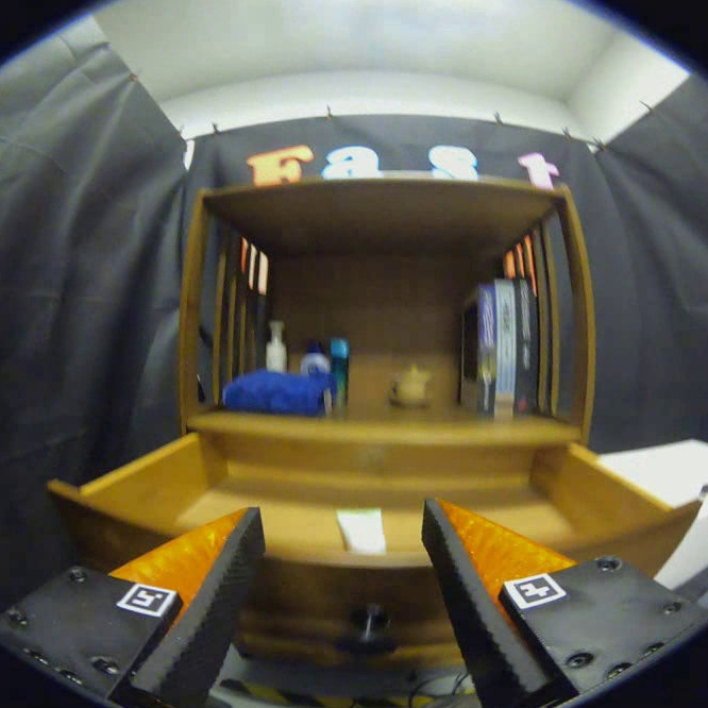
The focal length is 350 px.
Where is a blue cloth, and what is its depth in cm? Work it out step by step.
Location: (264, 391)
Opposite edges: (223, 390), (324, 395)
Size in the image = sqrt((324 - 223)**2 + (395 - 390)**2) = 101 px
Real size ~ 17.8 cm
Distance from the camera = focal length * real size / size in the image = 350 * 17.8 / 101 = 61.7 cm
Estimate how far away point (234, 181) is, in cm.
143.8
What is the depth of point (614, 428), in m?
1.099
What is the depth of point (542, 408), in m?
0.525
